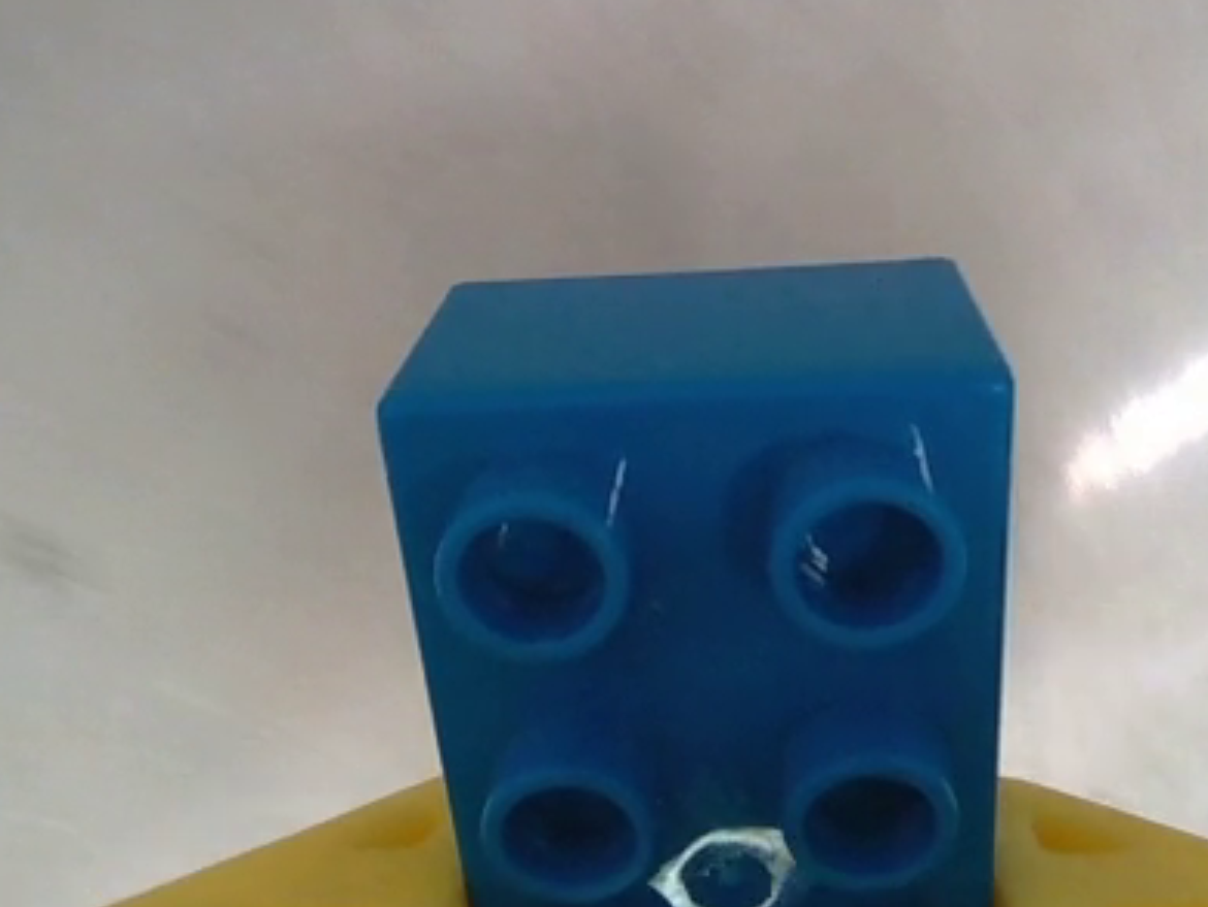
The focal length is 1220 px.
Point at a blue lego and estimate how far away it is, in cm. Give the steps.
Position in the image: (701, 503)
Edges: (428, 690), (998, 690)
Size in pixels = 998 − 428 = 570 px
Real size ≈ 3.1 cm
Distance from the camera = focal length × real size ÷ size in pixels = 1220 × 3.1 ÷ 570 = 6.6 cm
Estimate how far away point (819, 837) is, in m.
0.066
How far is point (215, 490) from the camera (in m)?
0.122
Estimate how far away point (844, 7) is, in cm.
10.5
